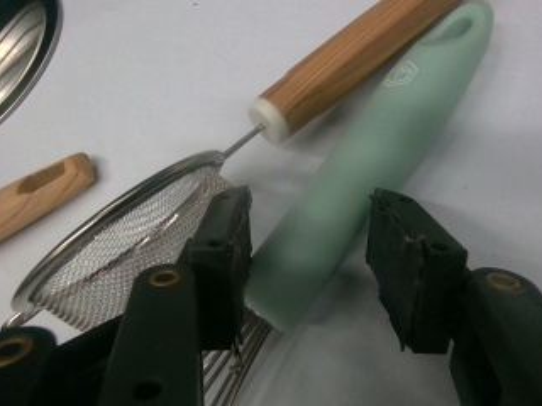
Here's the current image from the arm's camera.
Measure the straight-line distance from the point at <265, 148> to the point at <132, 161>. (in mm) About 62mm
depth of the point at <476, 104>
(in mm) About 127mm
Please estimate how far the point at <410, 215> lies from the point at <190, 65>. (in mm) About 136mm
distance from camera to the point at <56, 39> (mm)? About 216mm
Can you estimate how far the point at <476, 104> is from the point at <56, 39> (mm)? About 226mm
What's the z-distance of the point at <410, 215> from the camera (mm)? About 82mm
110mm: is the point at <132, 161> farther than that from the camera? Yes
